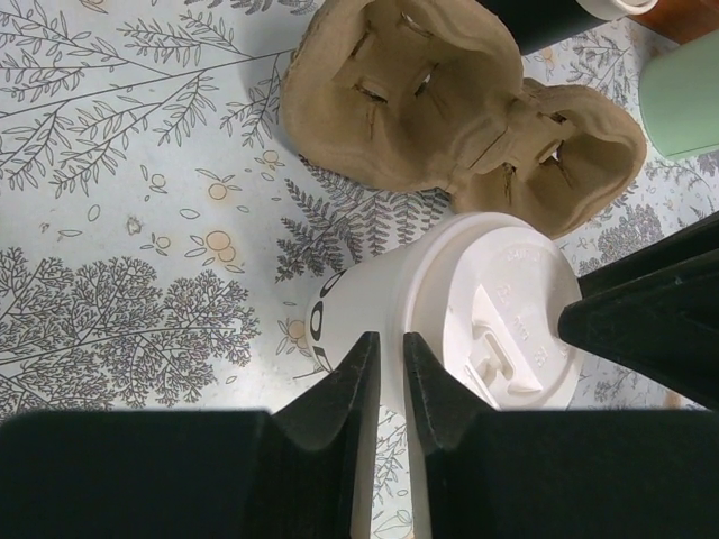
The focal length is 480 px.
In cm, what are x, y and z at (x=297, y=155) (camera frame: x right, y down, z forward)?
(-3.3, -6.1, 26.3)

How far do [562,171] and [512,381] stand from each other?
0.199 meters

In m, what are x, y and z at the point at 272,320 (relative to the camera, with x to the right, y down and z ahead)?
(-0.044, 0.026, 0.251)

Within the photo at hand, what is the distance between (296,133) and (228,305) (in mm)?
91

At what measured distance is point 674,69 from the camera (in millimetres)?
414

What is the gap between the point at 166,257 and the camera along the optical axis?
0.229 meters

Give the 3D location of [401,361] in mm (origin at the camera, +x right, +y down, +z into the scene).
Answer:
(14, 29, 152)

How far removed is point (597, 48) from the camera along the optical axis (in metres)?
0.406

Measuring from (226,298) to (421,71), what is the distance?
16.0 centimetres

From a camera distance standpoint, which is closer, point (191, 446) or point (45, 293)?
point (191, 446)

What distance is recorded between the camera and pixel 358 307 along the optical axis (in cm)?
19.9

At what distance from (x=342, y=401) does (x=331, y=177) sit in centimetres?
19.8

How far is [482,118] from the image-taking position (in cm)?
24.6

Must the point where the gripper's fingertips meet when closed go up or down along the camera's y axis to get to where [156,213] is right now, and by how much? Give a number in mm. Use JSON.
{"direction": "up", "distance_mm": 46}

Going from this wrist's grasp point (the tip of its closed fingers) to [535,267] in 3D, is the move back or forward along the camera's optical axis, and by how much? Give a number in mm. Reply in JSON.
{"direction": "forward", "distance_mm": 25}

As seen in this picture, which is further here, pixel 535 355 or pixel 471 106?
pixel 471 106

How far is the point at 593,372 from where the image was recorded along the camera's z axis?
0.376 metres

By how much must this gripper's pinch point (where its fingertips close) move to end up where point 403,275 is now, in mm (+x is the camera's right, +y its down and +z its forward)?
(4, -18, 10)

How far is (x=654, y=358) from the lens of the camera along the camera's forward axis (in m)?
0.156

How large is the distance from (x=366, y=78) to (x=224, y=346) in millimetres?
161

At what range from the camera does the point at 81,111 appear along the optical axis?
0.217 metres

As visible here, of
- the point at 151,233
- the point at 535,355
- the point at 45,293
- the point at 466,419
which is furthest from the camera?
the point at 151,233

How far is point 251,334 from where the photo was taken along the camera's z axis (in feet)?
0.805

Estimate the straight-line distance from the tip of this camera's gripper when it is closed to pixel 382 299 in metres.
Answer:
0.028

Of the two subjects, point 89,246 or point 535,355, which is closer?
point 535,355

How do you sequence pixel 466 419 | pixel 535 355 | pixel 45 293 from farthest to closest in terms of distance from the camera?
pixel 45 293 > pixel 535 355 > pixel 466 419

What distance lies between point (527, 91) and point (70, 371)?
247 mm
